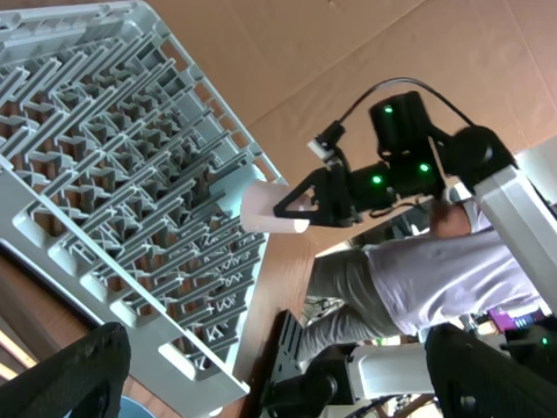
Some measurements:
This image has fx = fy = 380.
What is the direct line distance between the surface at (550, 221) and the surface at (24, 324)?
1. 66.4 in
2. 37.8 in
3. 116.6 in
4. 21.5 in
4
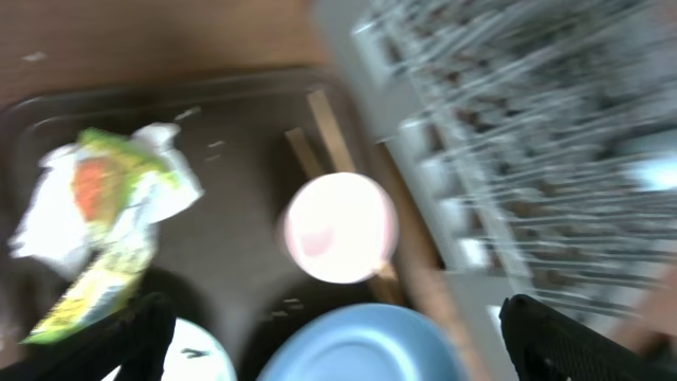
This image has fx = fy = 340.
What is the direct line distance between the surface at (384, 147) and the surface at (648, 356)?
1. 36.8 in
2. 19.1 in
2
